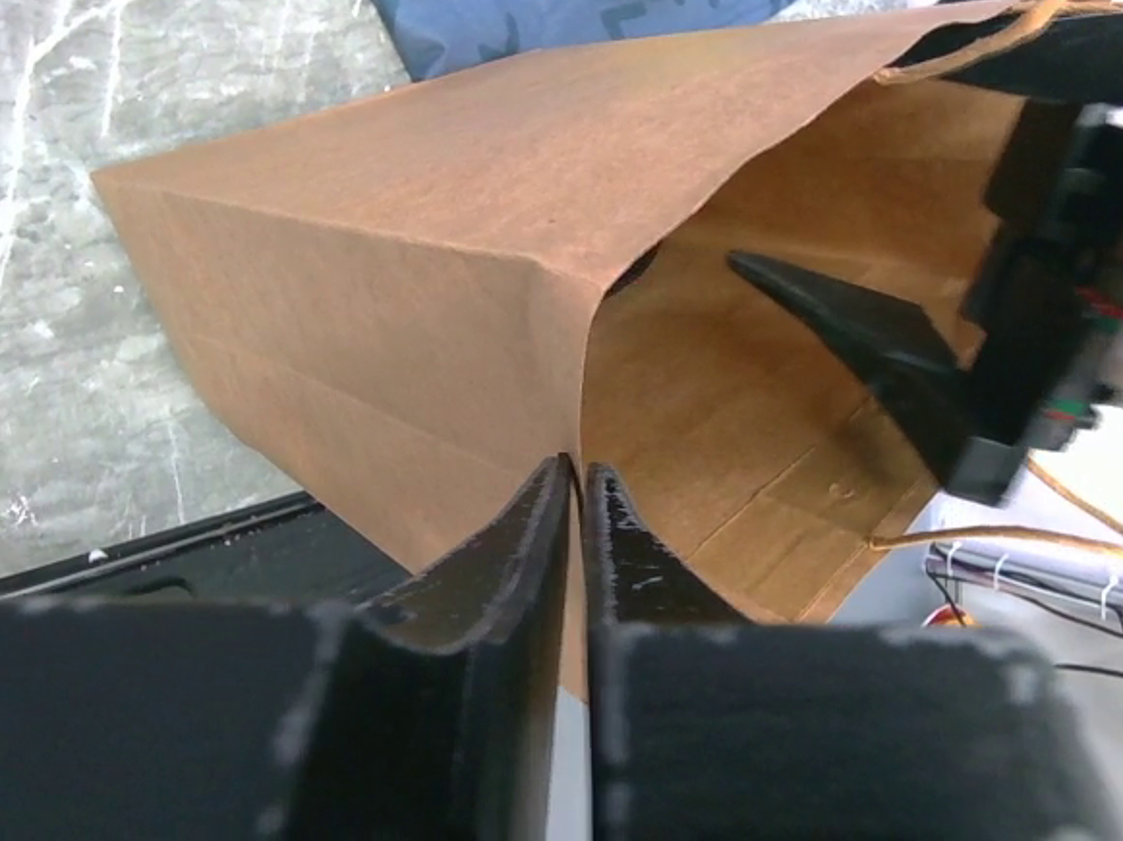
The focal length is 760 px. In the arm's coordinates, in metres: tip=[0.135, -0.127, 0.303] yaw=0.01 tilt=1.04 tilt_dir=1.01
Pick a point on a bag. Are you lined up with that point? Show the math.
Bag: pixel (375, 275)
Going straight down, the gripper lands at: (445, 441)
Error right in the picture ≈ -0.017 m
Error up in the picture ≈ 0.039 m
Picture right, in the arm's axes = (cos(yaw), sin(yaw)) = (cos(0.01), sin(0.01)) = (1.000, 0.010)
Picture up, in the arm's axes = (-sin(yaw), cos(yaw)) = (-0.010, 1.000)
Move = error right × picture right + error up × picture up = -0.017 × (1.000, 0.010) + 0.039 × (-0.010, 1.000) = (-0.017, 0.039) m
New position = tip + move = (0.135, -0.127) + (-0.017, 0.039) = (0.118, -0.088) m
Distance to move = √((-0.017)² + 0.039²) = 0.043 m
Lined up (within 0.02 m)? 0.043 ≥ 0.02, so no
